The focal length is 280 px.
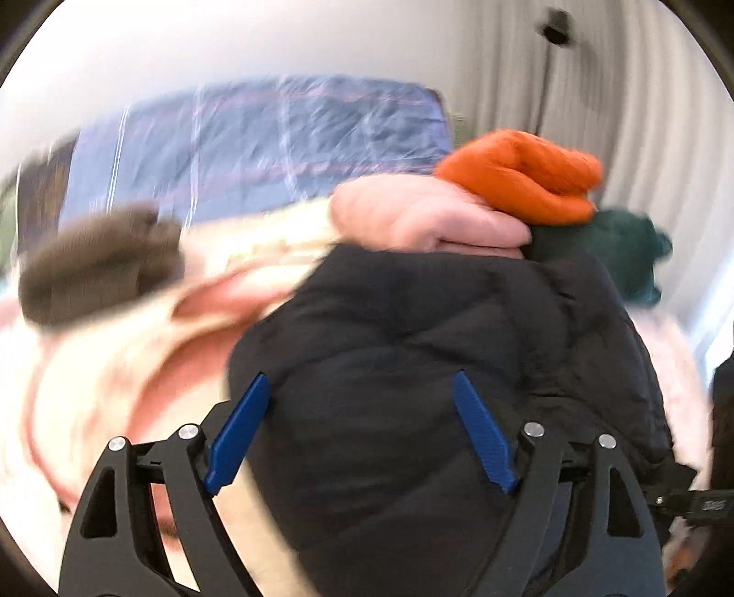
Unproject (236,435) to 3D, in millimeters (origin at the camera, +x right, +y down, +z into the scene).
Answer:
(-43, 46, 80)

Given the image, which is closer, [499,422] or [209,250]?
[499,422]

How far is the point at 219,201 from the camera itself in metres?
0.71

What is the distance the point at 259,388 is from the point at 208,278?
36.9cm

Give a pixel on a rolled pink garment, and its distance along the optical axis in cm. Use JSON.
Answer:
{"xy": [426, 215], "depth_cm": 29.4}

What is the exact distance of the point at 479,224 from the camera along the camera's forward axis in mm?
312

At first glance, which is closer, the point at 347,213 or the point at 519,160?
the point at 519,160

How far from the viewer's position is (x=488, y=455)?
7.2cm

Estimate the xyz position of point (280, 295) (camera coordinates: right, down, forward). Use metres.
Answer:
(-0.089, -0.004, 0.291)

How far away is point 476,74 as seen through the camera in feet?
3.36

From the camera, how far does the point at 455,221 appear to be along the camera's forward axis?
29.7 centimetres

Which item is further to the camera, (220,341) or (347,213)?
(347,213)

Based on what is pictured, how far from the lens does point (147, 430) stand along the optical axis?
5.99 inches

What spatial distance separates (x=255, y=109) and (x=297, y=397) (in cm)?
99.8

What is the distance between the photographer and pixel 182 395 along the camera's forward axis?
183 millimetres

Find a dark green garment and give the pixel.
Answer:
[629,256]

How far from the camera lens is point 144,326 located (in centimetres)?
23.7

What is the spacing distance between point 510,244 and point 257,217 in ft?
1.74

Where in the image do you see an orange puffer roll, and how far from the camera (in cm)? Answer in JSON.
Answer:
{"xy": [527, 179], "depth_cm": 30.5}

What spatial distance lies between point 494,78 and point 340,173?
38.23 inches
